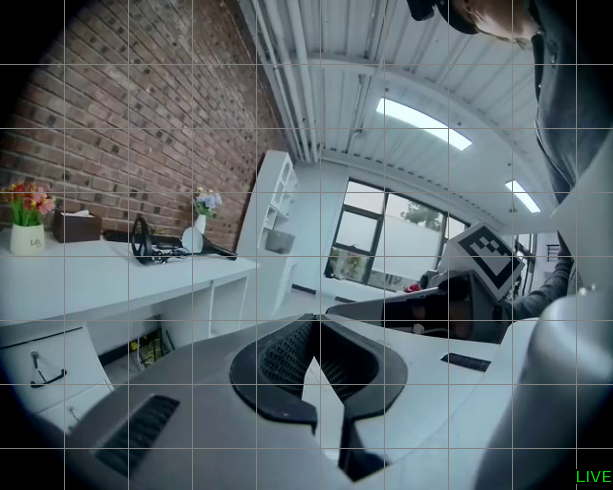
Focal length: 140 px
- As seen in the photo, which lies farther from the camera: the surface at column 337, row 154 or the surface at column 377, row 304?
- The surface at column 337, row 154
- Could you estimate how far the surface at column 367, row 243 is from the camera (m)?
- 2.93 m
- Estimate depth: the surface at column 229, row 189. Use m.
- 1.24 m
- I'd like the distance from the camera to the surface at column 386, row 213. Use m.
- 2.89 m
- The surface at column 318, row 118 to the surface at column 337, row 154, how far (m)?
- 0.90 m
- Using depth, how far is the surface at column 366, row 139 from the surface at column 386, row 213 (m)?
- 1.56 m
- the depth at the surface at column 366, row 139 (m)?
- 2.04 m
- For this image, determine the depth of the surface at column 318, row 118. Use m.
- 1.82 m
